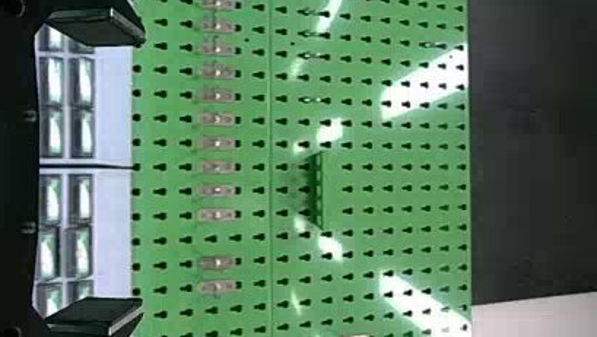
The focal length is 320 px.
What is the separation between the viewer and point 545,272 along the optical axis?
2.911 feet

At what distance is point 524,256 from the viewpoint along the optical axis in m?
0.88

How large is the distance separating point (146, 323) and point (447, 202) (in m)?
0.71

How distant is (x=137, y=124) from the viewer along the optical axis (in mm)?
634

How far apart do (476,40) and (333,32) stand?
43.5 centimetres

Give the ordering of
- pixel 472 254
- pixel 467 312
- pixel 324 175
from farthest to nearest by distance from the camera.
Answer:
pixel 472 254
pixel 467 312
pixel 324 175

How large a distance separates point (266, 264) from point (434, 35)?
66.8cm

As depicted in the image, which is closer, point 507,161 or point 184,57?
point 184,57

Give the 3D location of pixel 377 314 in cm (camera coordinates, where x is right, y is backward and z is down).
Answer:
(18.1, -71.2, 33.5)

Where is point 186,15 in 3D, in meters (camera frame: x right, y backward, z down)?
(-0.233, -0.657, -0.318)

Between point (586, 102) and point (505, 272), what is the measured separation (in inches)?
22.07

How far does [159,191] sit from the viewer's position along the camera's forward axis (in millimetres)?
652

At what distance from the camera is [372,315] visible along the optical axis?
0.72 m

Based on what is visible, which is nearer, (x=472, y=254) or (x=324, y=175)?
(x=324, y=175)

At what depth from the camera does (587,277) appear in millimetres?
914

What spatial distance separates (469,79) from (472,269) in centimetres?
51.8

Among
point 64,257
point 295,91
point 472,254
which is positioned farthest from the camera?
point 472,254

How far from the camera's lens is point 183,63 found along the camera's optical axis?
2.142 feet

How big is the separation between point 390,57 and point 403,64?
0.04 m

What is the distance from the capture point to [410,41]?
74.8 centimetres

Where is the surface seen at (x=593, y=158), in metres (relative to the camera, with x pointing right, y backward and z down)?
(0.882, -0.919, -0.031)

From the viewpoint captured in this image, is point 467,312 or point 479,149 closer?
point 467,312

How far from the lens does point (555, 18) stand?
2.944ft
